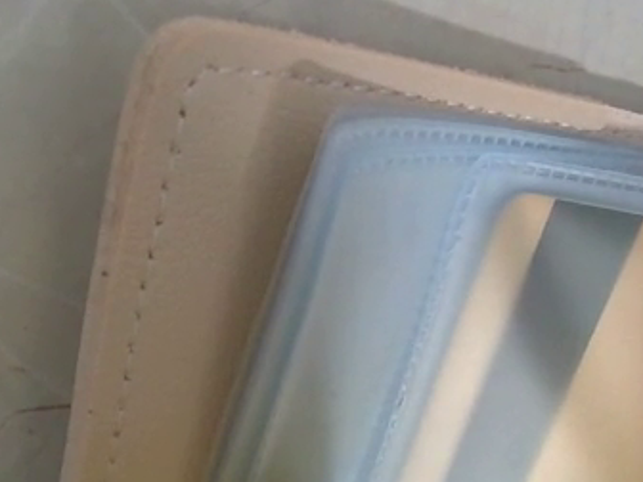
[request] the camera and the point at column 412, row 173 more than 32mm apart?
A: Yes
B: No
[reply] A
[request] How far back from the lens is the point at column 496, row 56?
A: 84mm
B: 331mm
C: 166mm
D: 658mm
[reply] A
[request] How far away does the point at column 199, row 39 sit from the point where this was shot?
A: 140mm
B: 64mm
C: 307mm
D: 29mm
[reply] B
[request] The point at column 64, row 350 — depth?
A: 70mm
B: 30mm
C: 46mm
[reply] A
